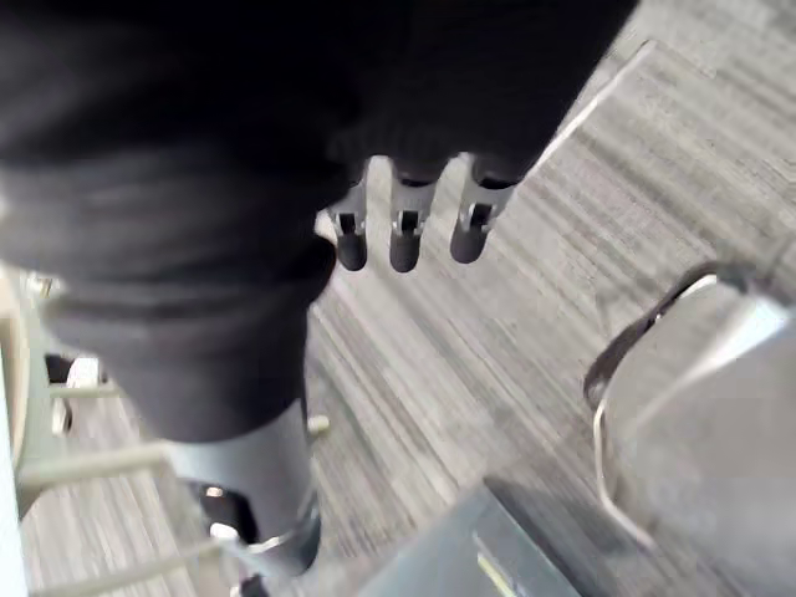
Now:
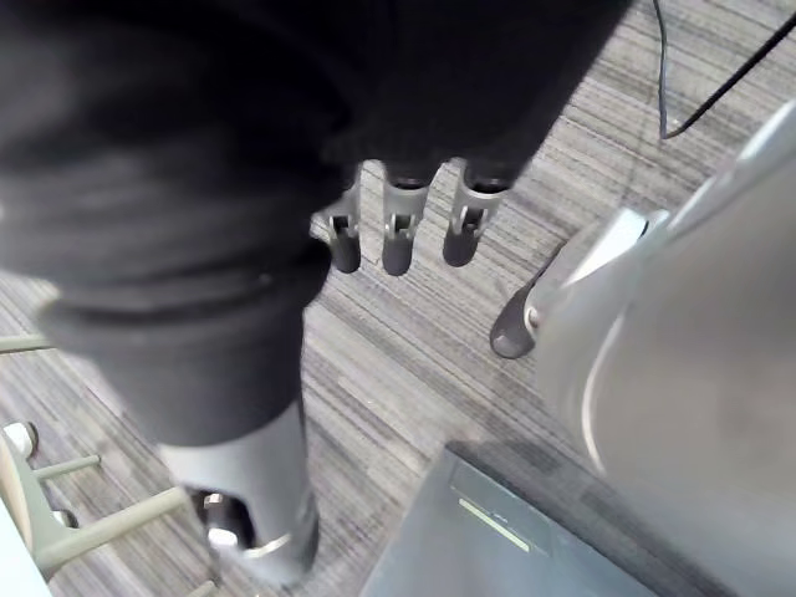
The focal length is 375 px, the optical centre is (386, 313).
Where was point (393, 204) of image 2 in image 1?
moved
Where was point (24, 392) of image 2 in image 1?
hidden
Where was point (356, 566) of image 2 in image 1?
[355, 575]
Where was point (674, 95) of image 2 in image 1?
out of view
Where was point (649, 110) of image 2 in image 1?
out of view
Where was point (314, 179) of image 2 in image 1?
on the gripper
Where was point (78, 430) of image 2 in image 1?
hidden
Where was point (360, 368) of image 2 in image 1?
[408, 364]
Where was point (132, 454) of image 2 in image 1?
hidden
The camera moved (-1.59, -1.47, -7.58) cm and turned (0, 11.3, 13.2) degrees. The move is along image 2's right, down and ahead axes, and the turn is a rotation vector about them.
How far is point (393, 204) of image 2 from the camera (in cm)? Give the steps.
Match in image 1: it moved, so can't triangulate
Estimated depth ~ 15.7 cm
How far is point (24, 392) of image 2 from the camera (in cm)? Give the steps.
Match in image 1: hidden, so can't triangulate
Estimated depth ~ 105.6 cm
